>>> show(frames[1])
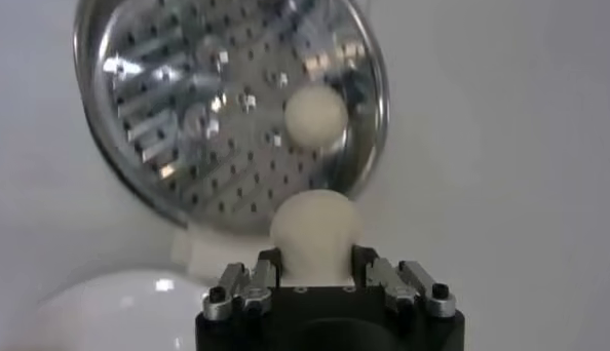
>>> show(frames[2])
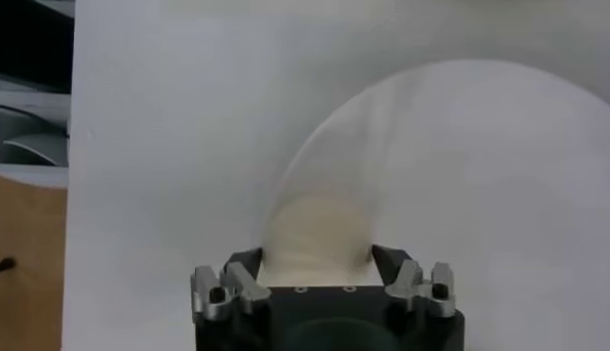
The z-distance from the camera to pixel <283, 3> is 27 cm.
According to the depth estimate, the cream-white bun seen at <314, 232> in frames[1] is 23 cm from the camera.
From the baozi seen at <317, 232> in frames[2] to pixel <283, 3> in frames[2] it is 18 cm.
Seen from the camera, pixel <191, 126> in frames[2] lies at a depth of 26 cm.
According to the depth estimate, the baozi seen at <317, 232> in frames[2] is 25 cm from the camera.
